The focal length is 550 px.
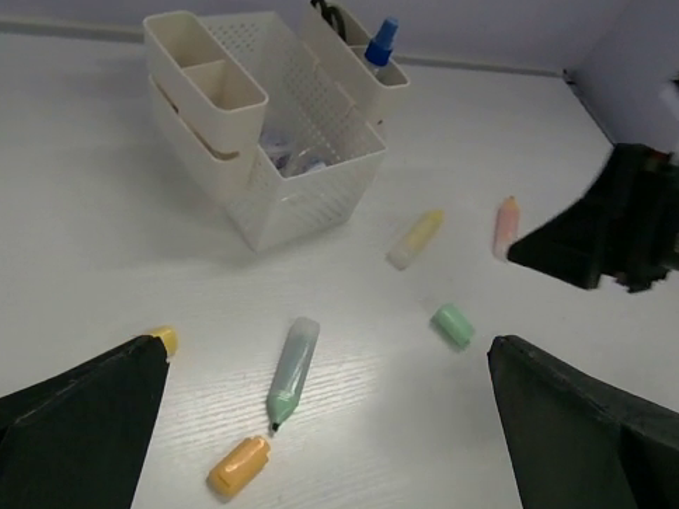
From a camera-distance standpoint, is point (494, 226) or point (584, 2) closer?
point (494, 226)

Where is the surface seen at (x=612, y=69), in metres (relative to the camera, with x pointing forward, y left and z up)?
(0.936, -0.463, 0.314)

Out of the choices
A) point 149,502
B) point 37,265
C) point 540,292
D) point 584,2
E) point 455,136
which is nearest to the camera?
point 149,502

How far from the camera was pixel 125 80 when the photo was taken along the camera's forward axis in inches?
22.83

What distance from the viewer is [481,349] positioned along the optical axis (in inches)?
21.04

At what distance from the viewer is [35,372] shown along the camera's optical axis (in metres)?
0.383

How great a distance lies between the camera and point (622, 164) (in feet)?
1.166

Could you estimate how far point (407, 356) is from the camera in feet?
1.638

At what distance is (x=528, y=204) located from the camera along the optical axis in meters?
0.700

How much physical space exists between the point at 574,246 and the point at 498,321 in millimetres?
191

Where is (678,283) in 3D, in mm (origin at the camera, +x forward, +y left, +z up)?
(716, -451, -39)

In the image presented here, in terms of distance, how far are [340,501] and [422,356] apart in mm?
157

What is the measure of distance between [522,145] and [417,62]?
0.200 meters

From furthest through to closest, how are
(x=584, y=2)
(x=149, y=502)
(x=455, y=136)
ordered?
(x=584, y=2) → (x=455, y=136) → (x=149, y=502)

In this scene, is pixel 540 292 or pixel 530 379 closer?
pixel 530 379

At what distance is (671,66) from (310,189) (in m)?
0.695

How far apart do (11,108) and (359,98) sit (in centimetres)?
31.8

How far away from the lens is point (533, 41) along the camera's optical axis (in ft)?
2.966

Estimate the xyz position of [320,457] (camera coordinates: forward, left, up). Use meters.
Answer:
(0.417, 0.015, -0.157)

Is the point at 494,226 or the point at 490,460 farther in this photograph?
the point at 494,226

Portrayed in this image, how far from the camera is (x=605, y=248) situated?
36.9cm

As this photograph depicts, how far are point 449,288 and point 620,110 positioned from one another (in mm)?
579

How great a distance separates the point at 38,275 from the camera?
42.5 centimetres
